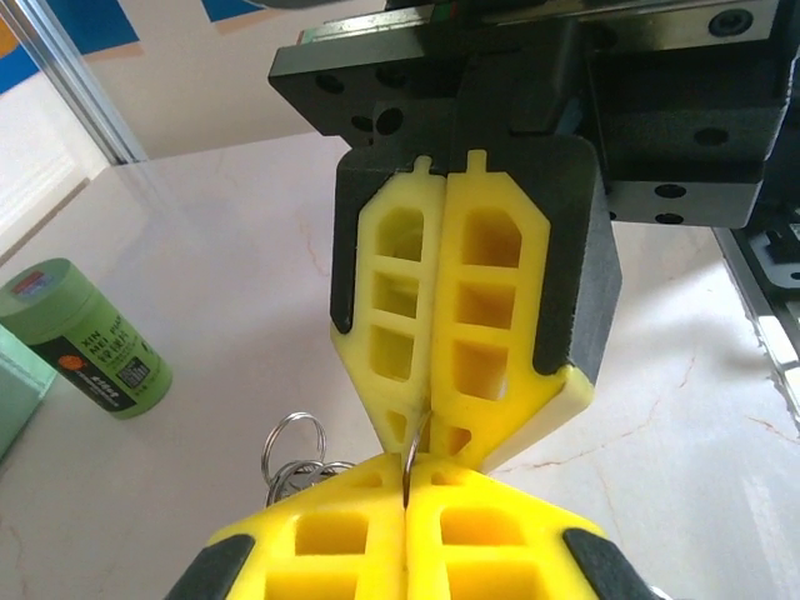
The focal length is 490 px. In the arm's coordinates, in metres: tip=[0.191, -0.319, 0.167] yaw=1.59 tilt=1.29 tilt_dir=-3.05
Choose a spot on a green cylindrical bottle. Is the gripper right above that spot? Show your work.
Green cylindrical bottle: pixel (59, 315)
Spot straight below the gripper: below the picture
Gap right in the picture ≈ -0.219 m
Gap up in the picture ≈ 0.155 m
Picture right, in the arm's axes = (cos(yaw), sin(yaw)) = (cos(1.59), sin(1.59)) = (-0.019, 1.000)
Picture up, in the arm's axes = (-sin(yaw), cos(yaw)) = (-1.000, -0.019)
Move = gap right × picture right + gap up × picture up = -0.219 × (-0.019, 1.000) + 0.155 × (-1.000, -0.019) = (-0.151, -0.222) m
New position = tip + move = (0.191, -0.319) + (-0.151, -0.222) = (0.040, -0.541) m
Length of the move = √((-0.151)² + (-0.222)²) = 0.268 m
Lined up (within 0.02 m)? 0.268 ≥ 0.02, so no
